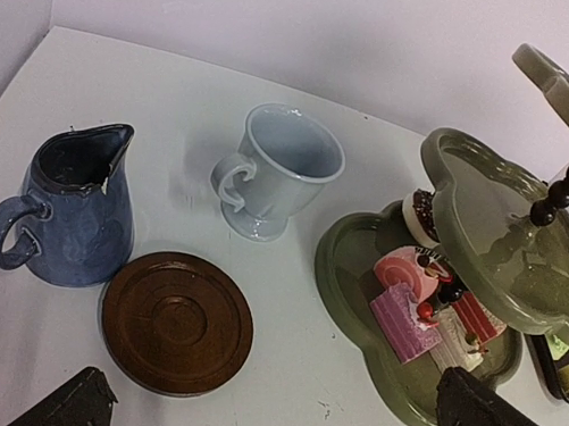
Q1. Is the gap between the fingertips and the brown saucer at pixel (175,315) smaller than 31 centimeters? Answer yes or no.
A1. yes

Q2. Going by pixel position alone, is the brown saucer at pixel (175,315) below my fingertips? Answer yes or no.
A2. no

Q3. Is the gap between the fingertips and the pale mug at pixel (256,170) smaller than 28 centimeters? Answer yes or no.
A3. yes

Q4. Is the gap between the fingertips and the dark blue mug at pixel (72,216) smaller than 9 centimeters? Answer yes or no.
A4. no

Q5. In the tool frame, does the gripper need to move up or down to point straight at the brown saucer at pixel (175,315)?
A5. down

